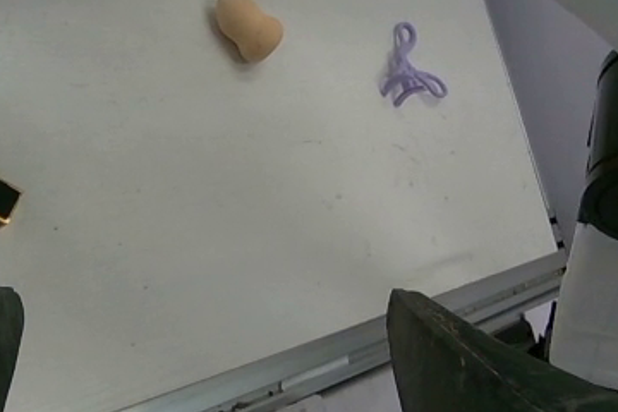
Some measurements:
Input: What is the fingertip distance to the beige egg-shaped sponge at pixel <256, 31>?
Output: 39.9 cm
